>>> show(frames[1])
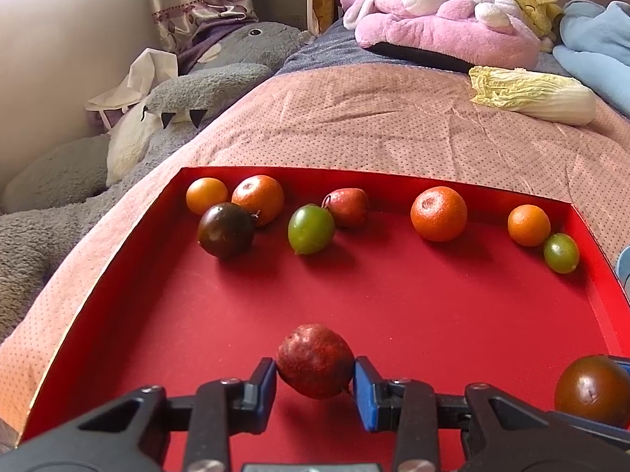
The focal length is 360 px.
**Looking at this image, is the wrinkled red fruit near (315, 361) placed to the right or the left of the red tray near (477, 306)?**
Left.

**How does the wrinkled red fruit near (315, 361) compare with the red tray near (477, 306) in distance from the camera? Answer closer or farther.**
Closer.

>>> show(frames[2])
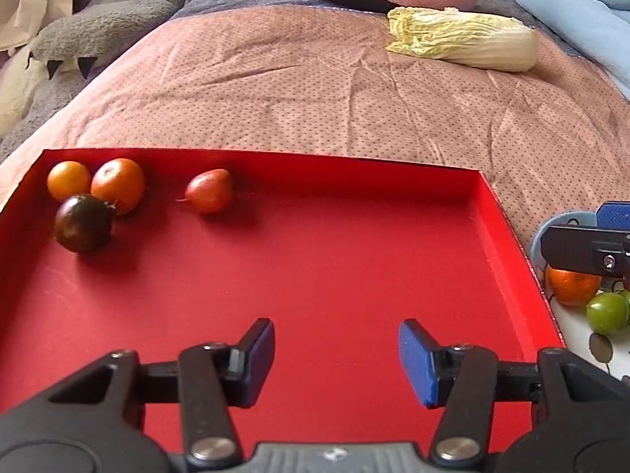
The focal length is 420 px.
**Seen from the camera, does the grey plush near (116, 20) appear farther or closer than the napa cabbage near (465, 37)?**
Farther.

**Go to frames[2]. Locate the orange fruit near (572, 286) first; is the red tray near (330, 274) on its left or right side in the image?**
Left.

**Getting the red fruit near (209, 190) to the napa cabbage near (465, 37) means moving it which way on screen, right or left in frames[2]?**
Right.

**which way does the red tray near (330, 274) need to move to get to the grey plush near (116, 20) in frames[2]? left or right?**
Left.

